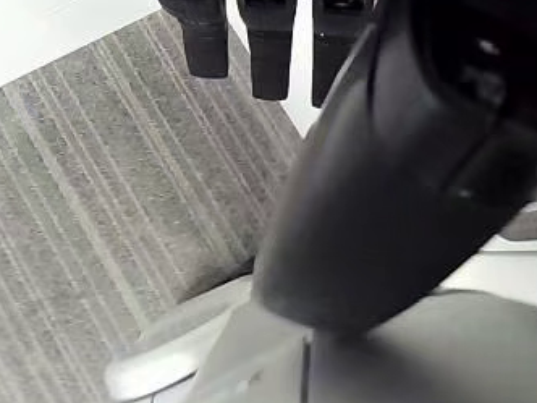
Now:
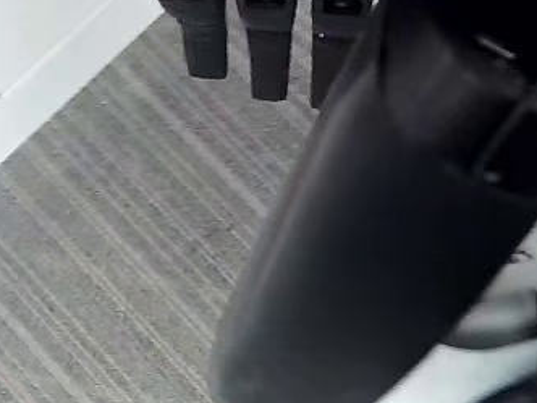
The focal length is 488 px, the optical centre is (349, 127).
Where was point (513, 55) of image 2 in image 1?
on the gripper
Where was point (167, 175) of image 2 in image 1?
[30, 222]
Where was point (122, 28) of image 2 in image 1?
[27, 56]
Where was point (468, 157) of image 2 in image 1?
on the gripper
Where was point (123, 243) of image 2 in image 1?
out of view
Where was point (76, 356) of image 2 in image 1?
out of view
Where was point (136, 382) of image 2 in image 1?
out of view
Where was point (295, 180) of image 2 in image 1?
on the gripper
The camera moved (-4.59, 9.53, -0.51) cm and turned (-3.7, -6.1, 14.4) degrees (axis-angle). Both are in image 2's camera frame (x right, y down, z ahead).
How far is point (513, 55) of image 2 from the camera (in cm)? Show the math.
Match in image 1: it moves with the camera, so can't triangulate
Depth ≈ 5.1 cm
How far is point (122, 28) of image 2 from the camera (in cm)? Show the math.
Match in image 1: (27, 56)
Lens distortion: small
Without the rotation = (27, 56) rotated by (3.7, 6.1, -14.4) degrees = (84, 101)
Parallax in y = 101 - 28 = 73 px
Pixels from centre = 101 - 127 = -26 px
Depth = (focal length · move down - pixels from centre · move ahead) / parallax = (488 · 9.53 - (-26) · (-0.51)) / 73 = (4650.64 - 13.26) / 73 = 4637.38 / 73 = 63.5 cm
